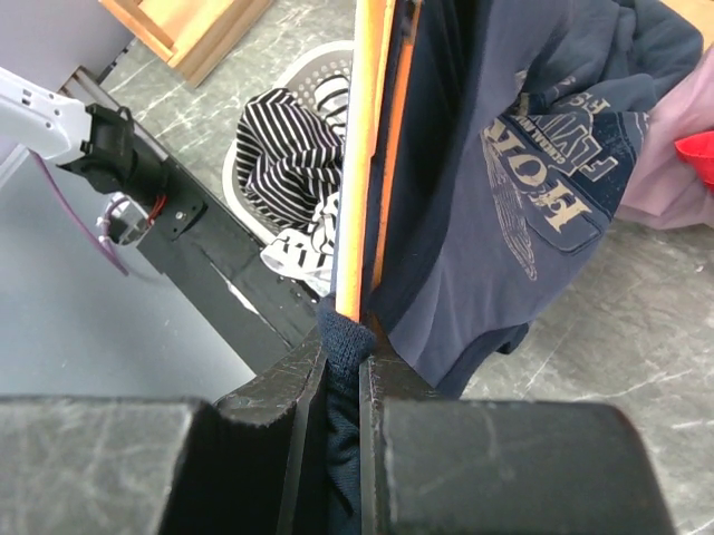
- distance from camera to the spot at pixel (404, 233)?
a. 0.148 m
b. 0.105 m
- a
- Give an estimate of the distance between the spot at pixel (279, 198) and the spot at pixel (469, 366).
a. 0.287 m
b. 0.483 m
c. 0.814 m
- a
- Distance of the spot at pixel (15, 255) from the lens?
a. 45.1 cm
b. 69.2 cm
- b
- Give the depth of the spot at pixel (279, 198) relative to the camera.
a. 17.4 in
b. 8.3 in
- a
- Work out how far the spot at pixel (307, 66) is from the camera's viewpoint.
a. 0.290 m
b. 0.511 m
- b
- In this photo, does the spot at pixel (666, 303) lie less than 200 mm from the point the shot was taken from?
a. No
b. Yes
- a
